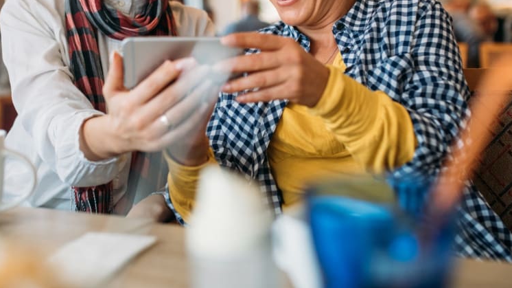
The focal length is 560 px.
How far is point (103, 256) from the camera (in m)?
0.662
